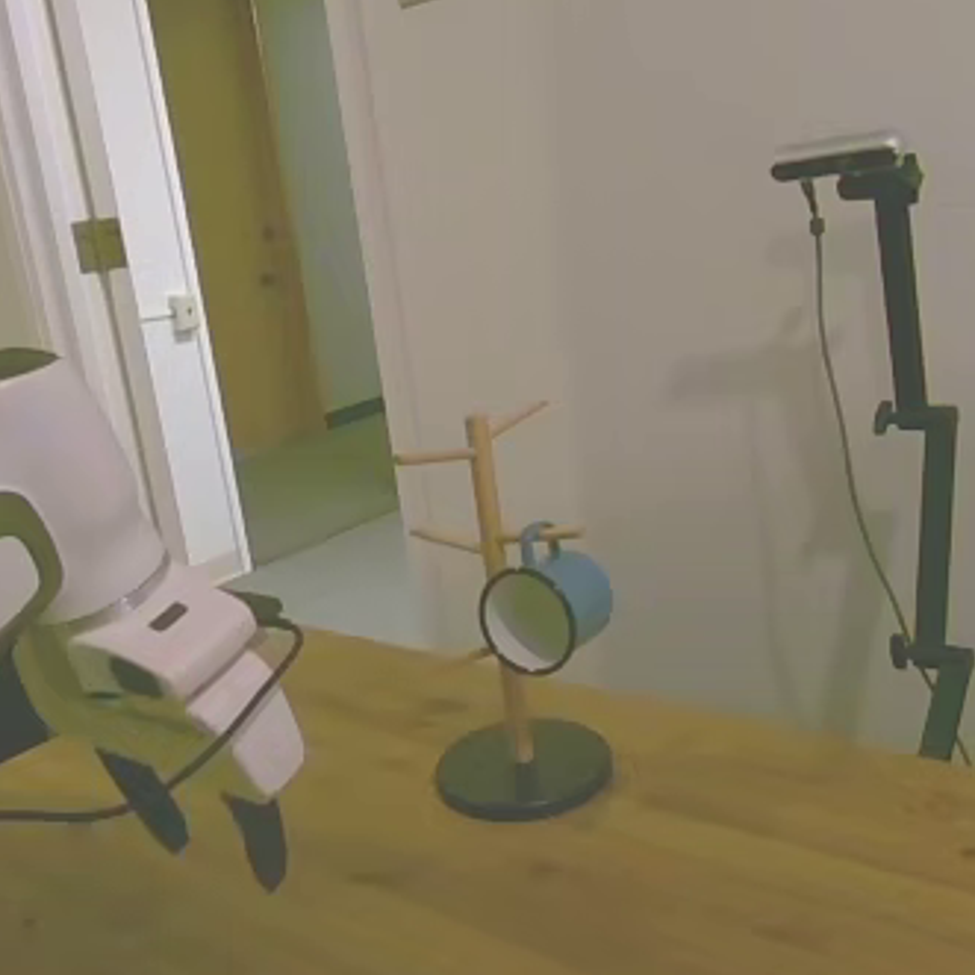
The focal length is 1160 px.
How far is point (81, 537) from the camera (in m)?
0.57
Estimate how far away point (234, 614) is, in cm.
60.8
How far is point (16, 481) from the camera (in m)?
0.55
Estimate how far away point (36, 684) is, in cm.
70.0
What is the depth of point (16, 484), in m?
0.55
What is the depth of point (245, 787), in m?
0.62
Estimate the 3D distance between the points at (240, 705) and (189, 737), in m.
0.05
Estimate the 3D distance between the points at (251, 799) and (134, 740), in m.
0.08
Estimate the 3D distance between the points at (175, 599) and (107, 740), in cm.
12.9
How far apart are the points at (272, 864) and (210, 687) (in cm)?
15.4
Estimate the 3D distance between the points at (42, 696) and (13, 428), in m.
0.23
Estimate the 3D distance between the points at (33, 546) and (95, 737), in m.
0.20
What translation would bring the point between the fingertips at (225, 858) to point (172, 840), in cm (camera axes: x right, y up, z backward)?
-3.7, 0.7, -1.5
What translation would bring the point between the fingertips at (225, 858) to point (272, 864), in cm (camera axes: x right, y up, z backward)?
3.6, 0.8, 3.8
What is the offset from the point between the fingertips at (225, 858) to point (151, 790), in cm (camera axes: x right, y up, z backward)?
-4.6, 4.3, 0.2
